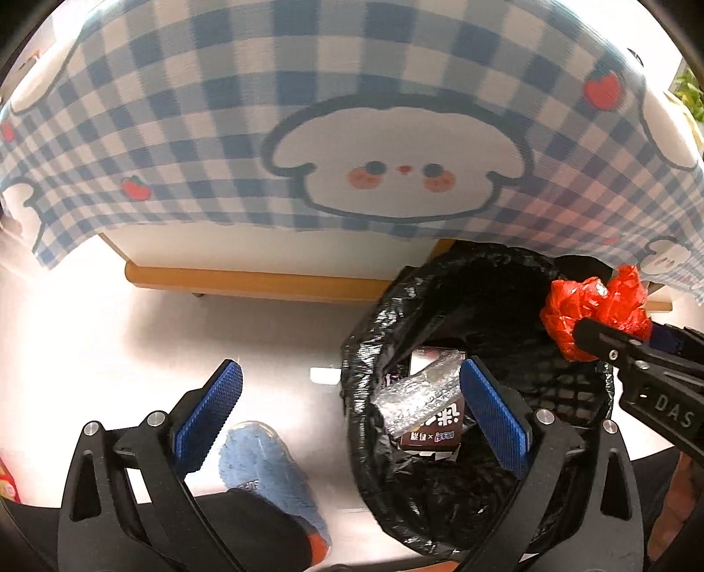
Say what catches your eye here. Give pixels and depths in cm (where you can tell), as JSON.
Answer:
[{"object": "red plastic bag", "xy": [590, 304]}, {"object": "black-lined trash bin", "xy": [374, 317], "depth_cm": 18.8}, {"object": "blue slipper", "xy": [264, 467], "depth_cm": 30.9}, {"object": "clear plastic wrapper", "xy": [418, 396]}, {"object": "brown carton", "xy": [434, 434], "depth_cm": 33.9}]

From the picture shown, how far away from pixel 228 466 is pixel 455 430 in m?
0.345

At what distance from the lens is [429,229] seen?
0.525 ft

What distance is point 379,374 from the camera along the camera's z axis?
18.8 cm

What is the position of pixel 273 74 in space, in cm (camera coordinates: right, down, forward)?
(-2.8, -7.8, 7.3)

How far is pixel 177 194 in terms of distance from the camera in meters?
0.131

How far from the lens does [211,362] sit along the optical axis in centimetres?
41.3

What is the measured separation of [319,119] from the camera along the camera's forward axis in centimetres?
9.4

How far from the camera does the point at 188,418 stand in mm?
67

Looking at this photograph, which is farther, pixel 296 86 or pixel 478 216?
pixel 478 216

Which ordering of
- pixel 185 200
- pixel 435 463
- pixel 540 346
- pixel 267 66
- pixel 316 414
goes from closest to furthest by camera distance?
pixel 267 66 < pixel 185 200 < pixel 540 346 < pixel 435 463 < pixel 316 414

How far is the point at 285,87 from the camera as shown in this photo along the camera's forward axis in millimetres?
79

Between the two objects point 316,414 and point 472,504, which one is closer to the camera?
point 472,504

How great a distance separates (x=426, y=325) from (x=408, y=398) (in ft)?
0.392

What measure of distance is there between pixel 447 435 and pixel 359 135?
39.3 cm

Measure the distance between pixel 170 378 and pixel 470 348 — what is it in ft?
1.658

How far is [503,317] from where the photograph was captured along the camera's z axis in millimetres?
275

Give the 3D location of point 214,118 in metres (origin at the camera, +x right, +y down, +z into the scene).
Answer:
(-0.058, -0.073, 0.088)
